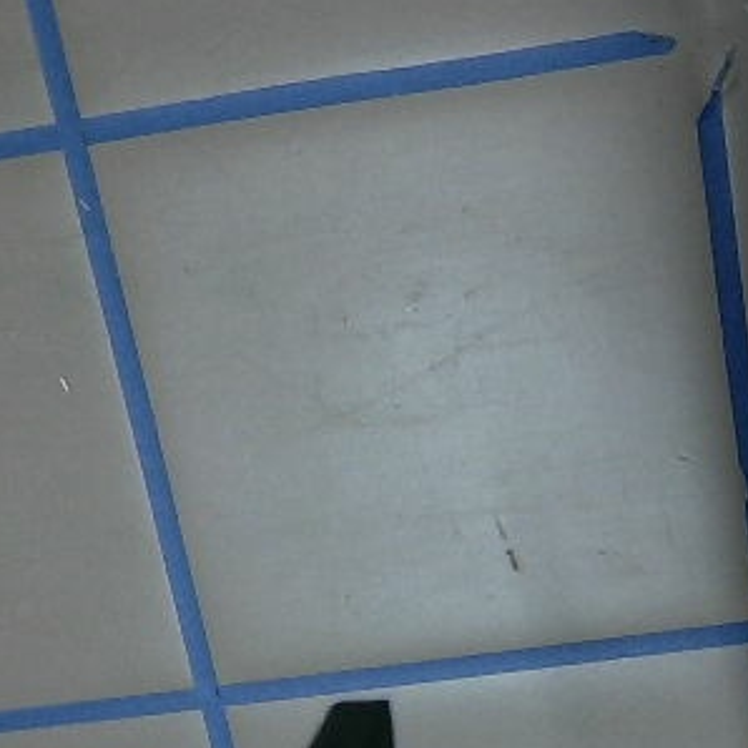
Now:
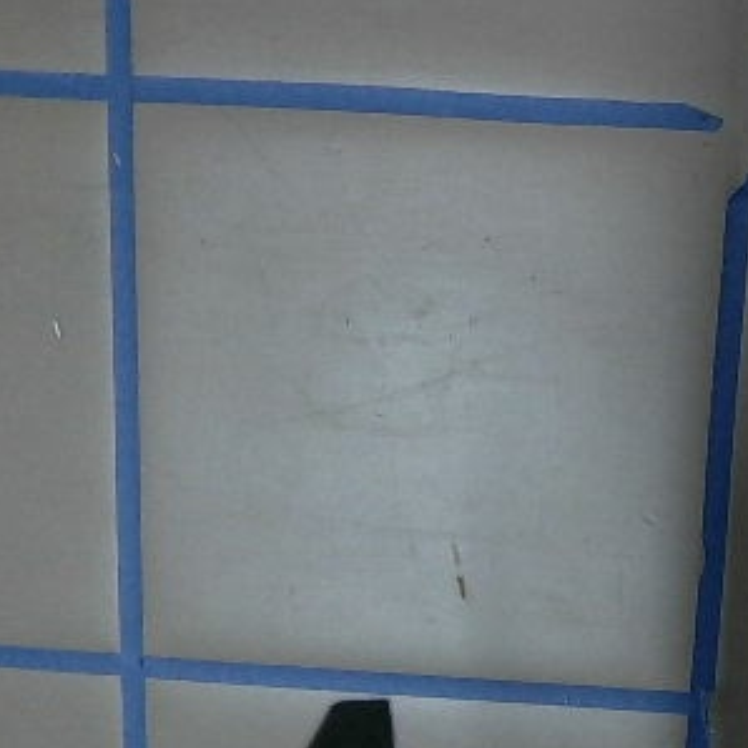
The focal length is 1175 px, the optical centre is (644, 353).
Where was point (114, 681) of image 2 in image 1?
[196, 715]
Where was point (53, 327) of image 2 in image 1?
[61, 383]
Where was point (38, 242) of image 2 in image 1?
[27, 303]
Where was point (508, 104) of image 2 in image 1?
[456, 69]
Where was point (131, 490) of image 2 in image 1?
[171, 528]
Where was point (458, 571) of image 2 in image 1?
[505, 544]
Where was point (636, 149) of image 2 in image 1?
[593, 88]
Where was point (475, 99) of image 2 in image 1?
[422, 70]
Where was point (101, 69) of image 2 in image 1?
[49, 119]
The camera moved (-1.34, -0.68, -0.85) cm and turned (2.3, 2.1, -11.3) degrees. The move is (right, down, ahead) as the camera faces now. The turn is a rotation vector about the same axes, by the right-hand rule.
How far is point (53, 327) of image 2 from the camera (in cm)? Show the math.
Same point in image 1: (61, 383)
Lens distortion: small
Corrected for the turn = (61, 383) rotated by (-2.3, -2.1, 11.3) degrees = (8, 310)
Disparity in x = 8 - 53 = -45 px
Pixels from centre = 8 - 644 = -636 px
Depth = (focal length × move right - pixels from centre × move ahead) / disparity = (1175 × (-1.34) - (-636) × (-0.85)) / (-45) = (-1574.5 - 540.6) / (-45) = -2115.1 / (-45) = 47.0 cm
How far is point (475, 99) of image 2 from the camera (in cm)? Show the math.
Same point in image 1: (422, 70)
Lens distortion: small
Corrected for the turn = (422, 70) rotated by (-2.3, -2.1, 11.3) degrees = (435, 75)
Disparity in x = 435 - 475 = -40 px
Pixels from centre = 435 - 644 = -209 px
Depth = (focal length × move right - pixels from centre × move ahead) / disparity = (1175 × (-1.34) - (-209) × (-0.85)) / (-40) = (-1574.5 - 177.65) / (-40) = -1752.15 / (-40) = 43.8 cm
